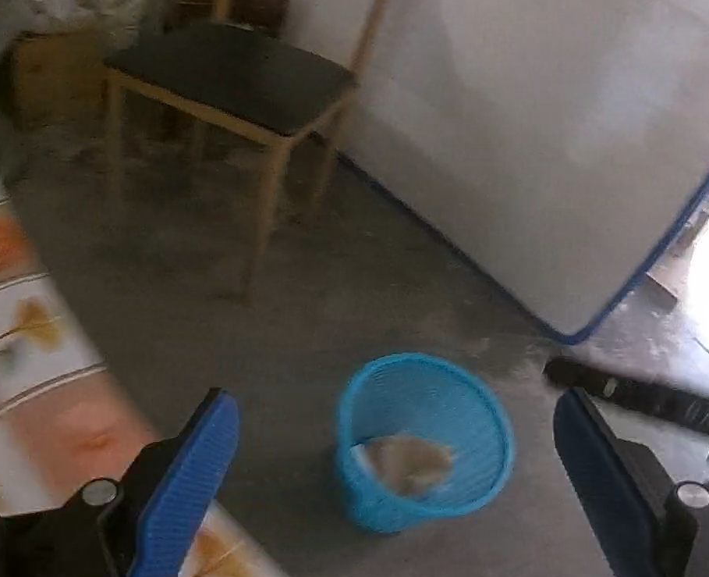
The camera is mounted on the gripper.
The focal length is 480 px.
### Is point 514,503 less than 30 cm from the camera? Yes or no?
no

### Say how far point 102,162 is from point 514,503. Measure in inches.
Somewhere around 49.4 in.

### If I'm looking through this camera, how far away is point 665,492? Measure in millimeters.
Roughly 69 mm from the viewpoint.

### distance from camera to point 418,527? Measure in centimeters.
73.8 cm or so.

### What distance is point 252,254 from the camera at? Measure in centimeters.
That's 86.2 cm.

